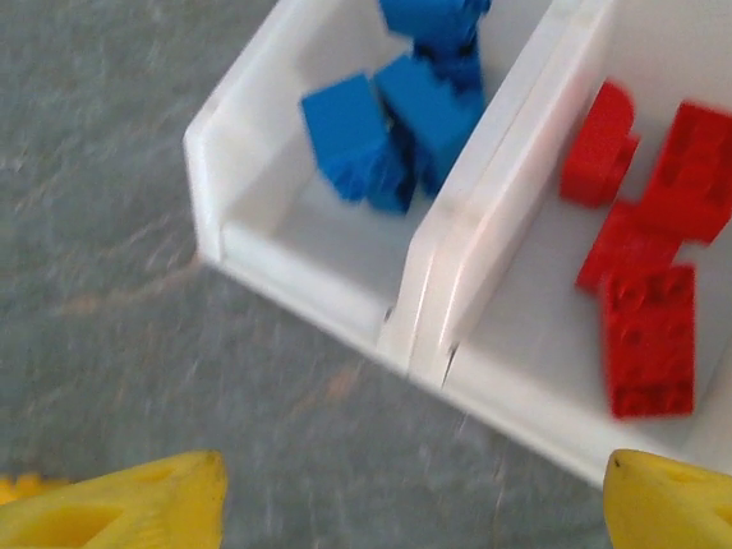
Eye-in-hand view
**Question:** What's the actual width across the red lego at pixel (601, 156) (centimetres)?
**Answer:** About 2.5 cm.

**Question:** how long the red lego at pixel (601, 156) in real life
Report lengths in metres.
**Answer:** About 0.051 m.

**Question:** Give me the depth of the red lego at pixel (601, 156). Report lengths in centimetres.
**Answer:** About 21.2 cm.

